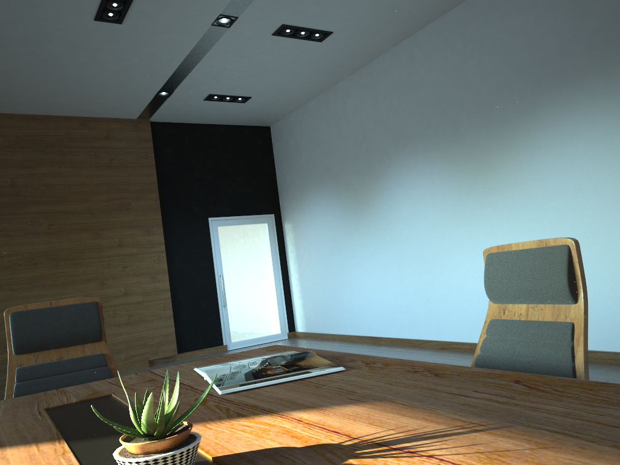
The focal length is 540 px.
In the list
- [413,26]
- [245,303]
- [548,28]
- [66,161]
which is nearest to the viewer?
[548,28]

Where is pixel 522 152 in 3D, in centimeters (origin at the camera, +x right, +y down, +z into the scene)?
(206, -101, 520)

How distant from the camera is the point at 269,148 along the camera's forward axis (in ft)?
30.7

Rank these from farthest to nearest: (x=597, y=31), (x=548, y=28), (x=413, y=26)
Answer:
(x=413, y=26)
(x=548, y=28)
(x=597, y=31)

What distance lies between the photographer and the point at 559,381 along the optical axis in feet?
3.98

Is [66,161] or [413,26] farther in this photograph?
[66,161]

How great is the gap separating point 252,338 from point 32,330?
670cm

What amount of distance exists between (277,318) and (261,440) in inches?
322

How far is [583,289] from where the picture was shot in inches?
63.8

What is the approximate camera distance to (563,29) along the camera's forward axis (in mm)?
4739

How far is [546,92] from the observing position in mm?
4932

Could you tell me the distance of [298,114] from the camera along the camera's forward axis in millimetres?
8598

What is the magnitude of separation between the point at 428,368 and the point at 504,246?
603 mm

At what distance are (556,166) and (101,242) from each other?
5.96 meters

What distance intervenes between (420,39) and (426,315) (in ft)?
10.7

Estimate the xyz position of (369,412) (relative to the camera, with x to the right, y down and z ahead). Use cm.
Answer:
(13, 33, 116)

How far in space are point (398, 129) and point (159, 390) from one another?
5571 mm

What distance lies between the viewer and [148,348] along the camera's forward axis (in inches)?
311

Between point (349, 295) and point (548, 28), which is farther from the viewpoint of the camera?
point (349, 295)

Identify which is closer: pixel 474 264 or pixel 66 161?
pixel 474 264

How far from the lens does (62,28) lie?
16.9 feet

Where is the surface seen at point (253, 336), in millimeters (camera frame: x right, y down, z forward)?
(-933, 1326, 8932)

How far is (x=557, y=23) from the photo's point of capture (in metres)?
4.78
